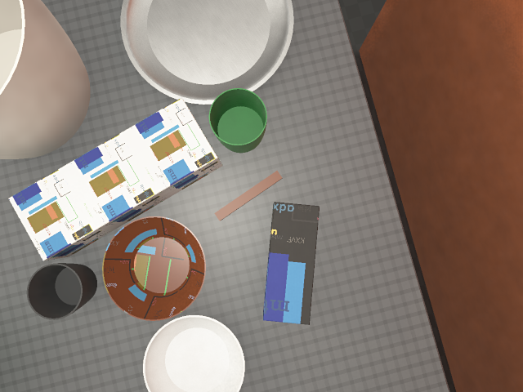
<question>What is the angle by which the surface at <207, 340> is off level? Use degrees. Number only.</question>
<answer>0</answer>
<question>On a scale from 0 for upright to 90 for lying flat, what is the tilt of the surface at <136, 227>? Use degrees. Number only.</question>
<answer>32</answer>
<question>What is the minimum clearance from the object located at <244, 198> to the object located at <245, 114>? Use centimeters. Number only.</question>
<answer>4</answer>
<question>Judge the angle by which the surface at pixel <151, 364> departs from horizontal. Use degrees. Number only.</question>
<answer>55</answer>
